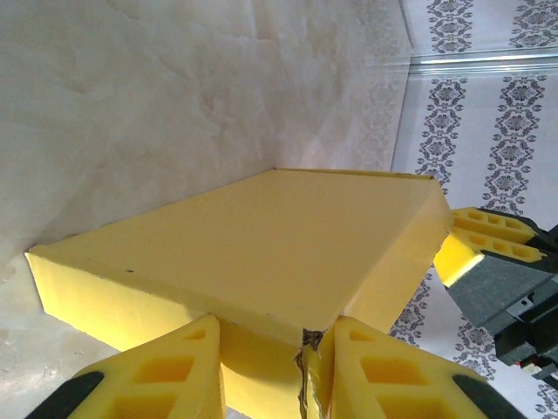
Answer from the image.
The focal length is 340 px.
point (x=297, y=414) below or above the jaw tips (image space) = below
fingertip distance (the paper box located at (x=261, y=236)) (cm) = 5.6
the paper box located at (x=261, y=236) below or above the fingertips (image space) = above
